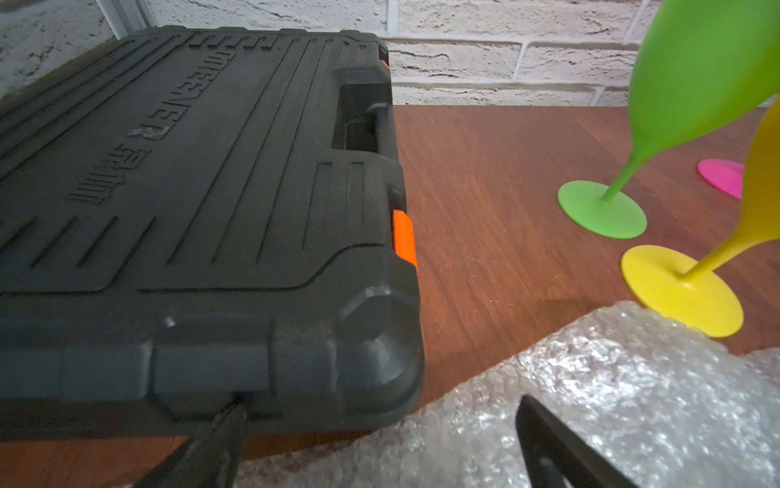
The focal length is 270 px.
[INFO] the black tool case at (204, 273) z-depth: 99 mm.
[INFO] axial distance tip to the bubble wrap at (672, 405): 33 mm.
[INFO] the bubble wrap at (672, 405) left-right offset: Right by 154 mm.
